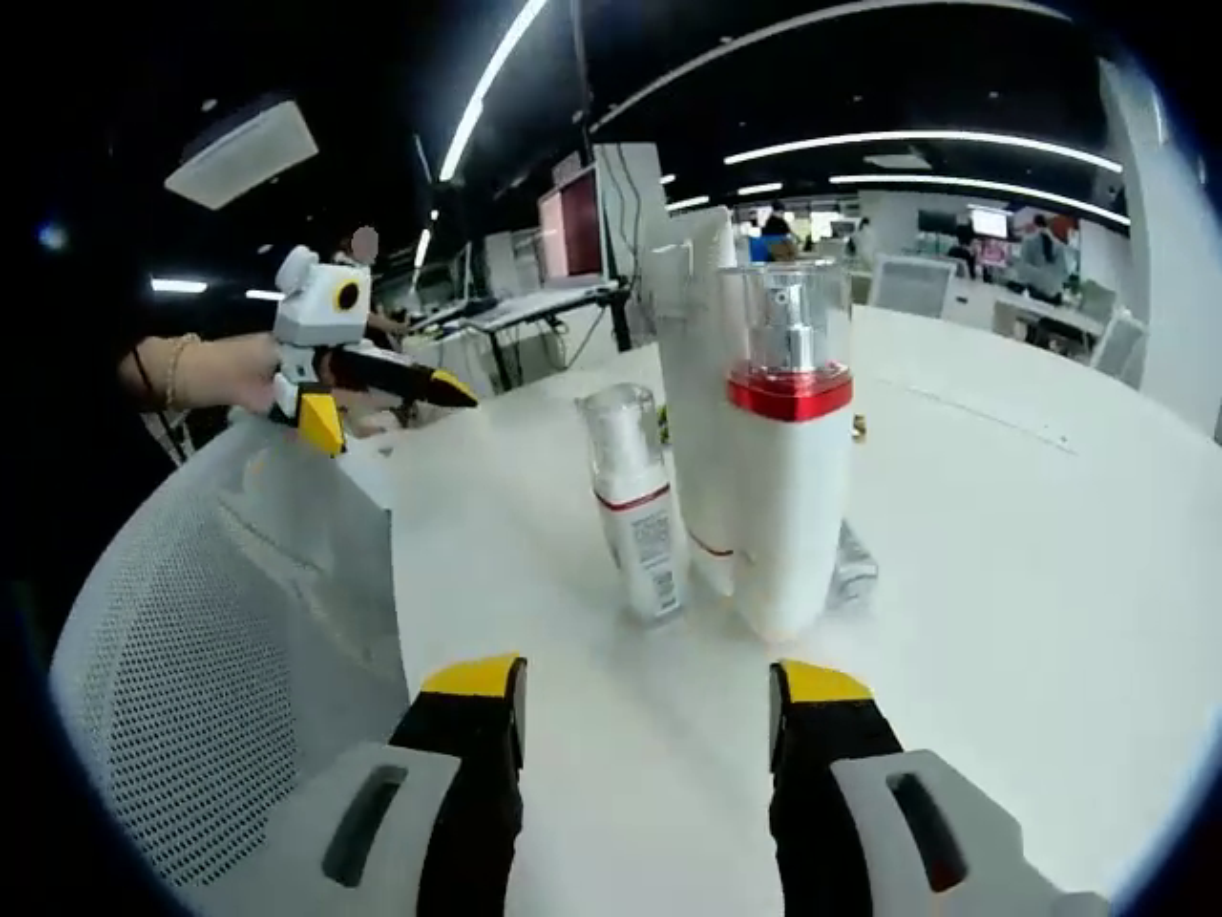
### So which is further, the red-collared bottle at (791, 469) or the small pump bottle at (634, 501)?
Between the small pump bottle at (634, 501) and the red-collared bottle at (791, 469), the one that lies farther from the camera is the small pump bottle.

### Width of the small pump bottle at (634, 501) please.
From the image, the width of the small pump bottle at (634, 501) is estimated at 32 mm.

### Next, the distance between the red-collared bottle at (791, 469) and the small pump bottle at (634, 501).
distance from the red-collared bottle at (791, 469) to the small pump bottle at (634, 501) is roughly 64 mm

